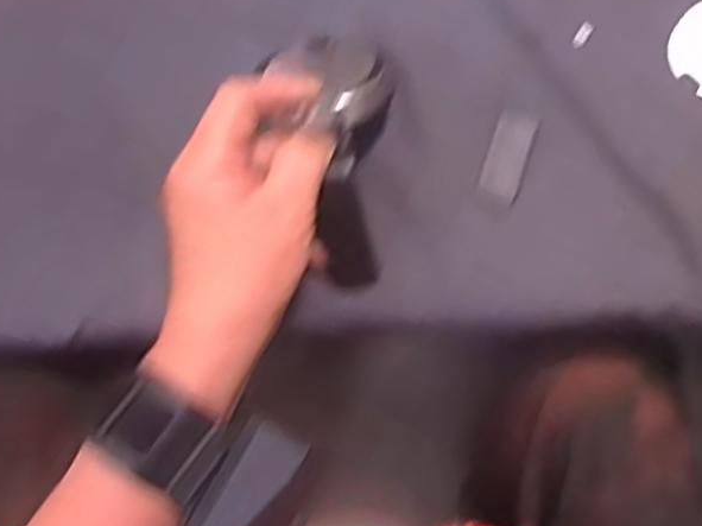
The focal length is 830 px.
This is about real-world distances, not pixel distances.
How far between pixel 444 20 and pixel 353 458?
22.46 inches

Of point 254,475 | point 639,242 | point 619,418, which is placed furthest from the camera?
point 619,418

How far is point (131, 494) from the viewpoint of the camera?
0.356 meters

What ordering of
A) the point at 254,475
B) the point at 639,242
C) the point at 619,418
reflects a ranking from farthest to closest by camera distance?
the point at 619,418 → the point at 639,242 → the point at 254,475

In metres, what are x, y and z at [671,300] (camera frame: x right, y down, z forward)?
(0.162, 0.020, 0.402)

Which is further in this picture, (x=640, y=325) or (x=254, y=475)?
(x=640, y=325)

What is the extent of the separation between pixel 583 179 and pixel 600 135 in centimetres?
2.8

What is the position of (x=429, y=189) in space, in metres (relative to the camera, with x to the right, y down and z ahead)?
(0.041, -0.038, 0.430)

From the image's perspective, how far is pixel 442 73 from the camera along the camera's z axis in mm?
448

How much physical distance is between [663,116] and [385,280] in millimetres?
173

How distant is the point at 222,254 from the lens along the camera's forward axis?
0.367m

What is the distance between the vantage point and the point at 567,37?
446 mm

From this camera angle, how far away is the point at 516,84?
442 mm

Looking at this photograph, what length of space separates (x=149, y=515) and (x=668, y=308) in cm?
25.0

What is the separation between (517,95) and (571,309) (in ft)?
0.396

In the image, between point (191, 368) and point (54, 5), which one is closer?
point (191, 368)

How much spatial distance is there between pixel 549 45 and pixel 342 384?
53.4 cm

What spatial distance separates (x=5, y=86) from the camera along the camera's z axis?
454 mm

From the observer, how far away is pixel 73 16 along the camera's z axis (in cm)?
47.0

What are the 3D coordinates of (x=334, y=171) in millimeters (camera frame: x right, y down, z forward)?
(-7, -43, 389)

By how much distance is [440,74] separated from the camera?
1.468 ft

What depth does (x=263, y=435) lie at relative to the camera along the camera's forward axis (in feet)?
1.149

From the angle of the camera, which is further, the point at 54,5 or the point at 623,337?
the point at 54,5
